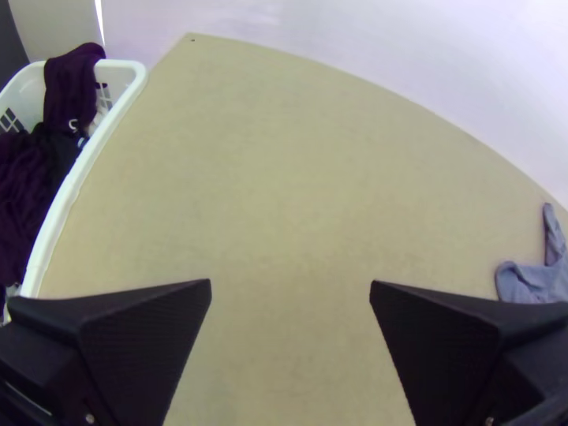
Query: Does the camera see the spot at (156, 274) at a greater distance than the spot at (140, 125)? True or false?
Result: false
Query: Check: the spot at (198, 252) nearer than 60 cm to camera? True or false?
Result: true
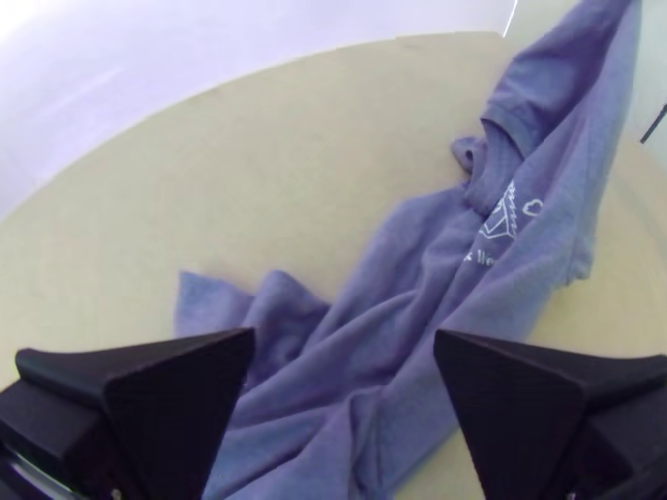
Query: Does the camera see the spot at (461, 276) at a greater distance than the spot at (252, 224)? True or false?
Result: false
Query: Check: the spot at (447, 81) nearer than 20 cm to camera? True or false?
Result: false
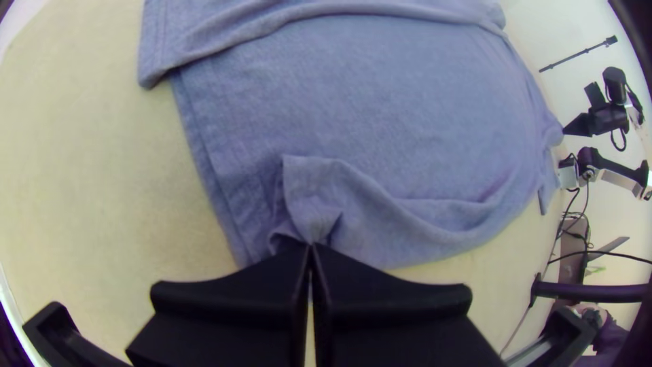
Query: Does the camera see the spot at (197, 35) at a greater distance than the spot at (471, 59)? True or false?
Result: false
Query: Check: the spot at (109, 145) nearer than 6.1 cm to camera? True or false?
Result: false
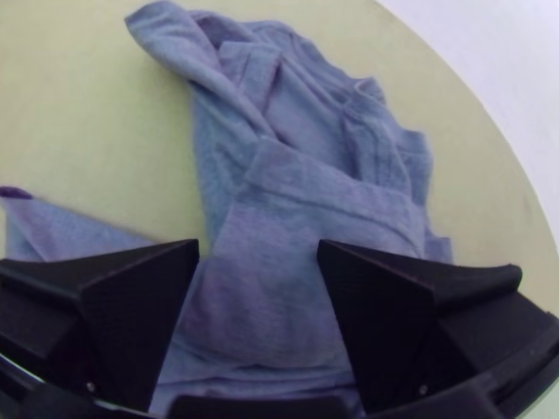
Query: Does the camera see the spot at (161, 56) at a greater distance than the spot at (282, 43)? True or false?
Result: false
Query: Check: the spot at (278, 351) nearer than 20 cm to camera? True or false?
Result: true
